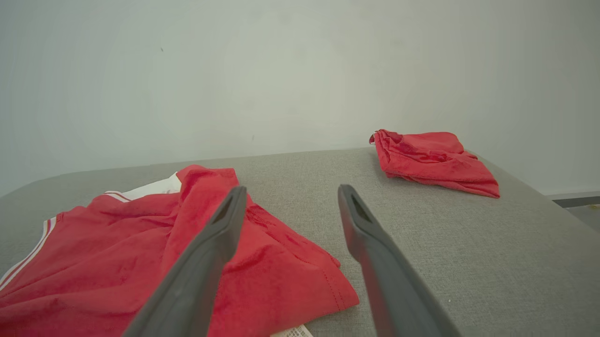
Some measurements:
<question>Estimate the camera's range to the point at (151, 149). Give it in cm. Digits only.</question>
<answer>68.2</answer>
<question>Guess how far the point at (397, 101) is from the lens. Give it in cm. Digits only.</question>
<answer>60.4</answer>
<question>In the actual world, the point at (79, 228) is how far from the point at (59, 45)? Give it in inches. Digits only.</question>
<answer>23.8</answer>
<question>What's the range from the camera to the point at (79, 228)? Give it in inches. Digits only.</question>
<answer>11.5</answer>
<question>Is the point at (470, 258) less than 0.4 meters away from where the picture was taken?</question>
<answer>Yes</answer>
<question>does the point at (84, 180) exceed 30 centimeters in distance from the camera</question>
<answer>Yes</answer>
